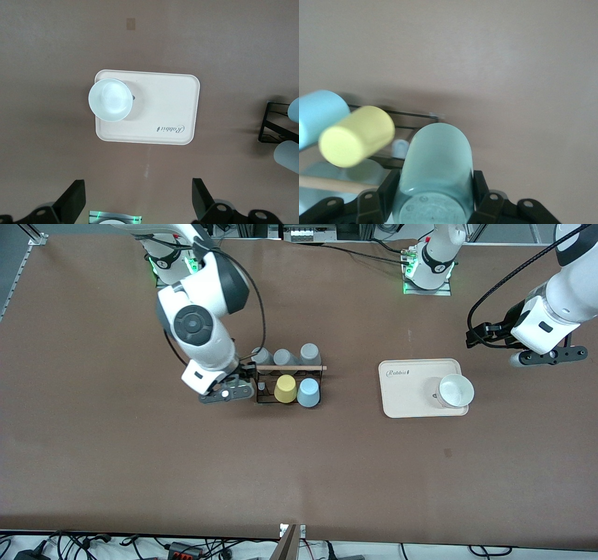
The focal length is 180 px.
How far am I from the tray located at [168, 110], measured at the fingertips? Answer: 401 millimetres
